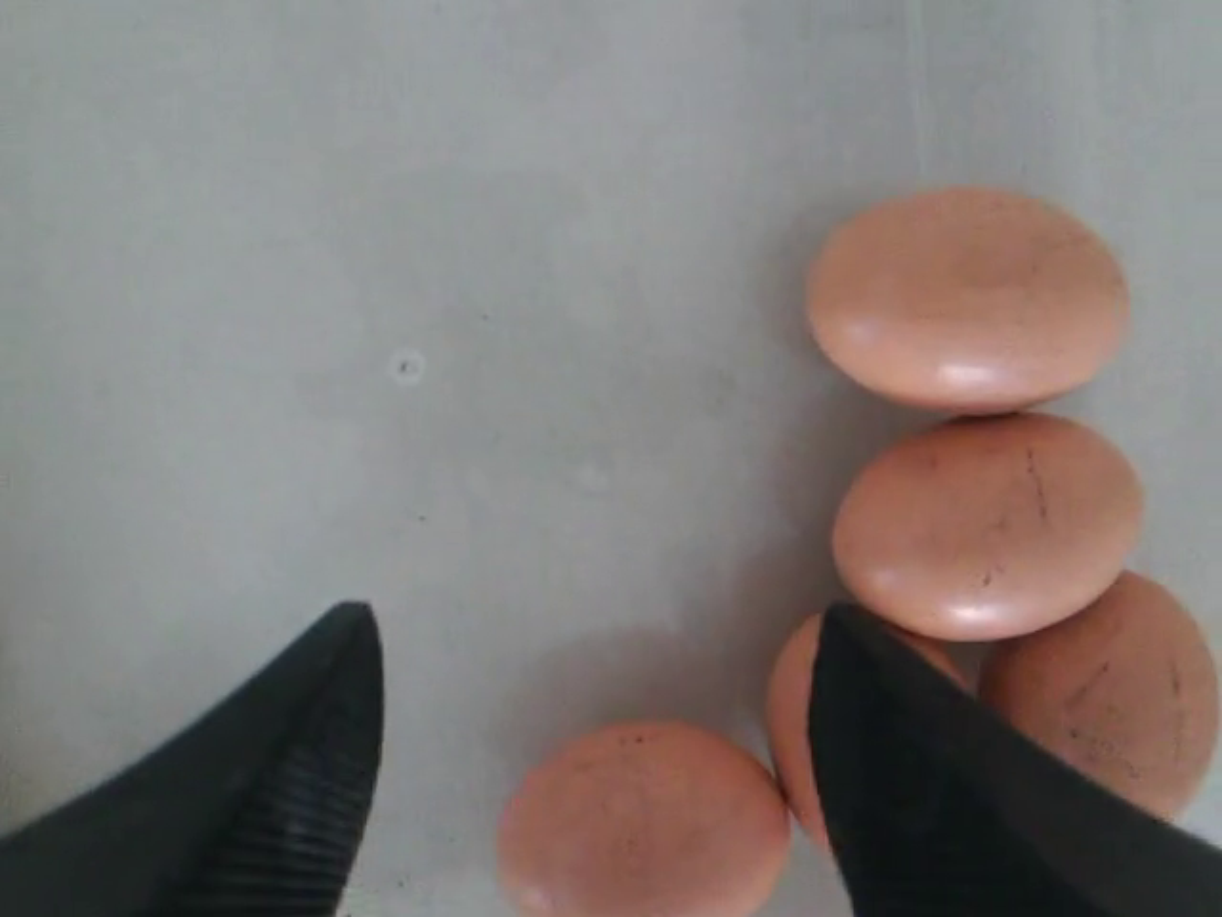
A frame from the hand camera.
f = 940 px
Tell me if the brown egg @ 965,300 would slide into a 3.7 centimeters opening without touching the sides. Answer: no
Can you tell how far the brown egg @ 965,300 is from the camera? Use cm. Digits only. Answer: 15.9
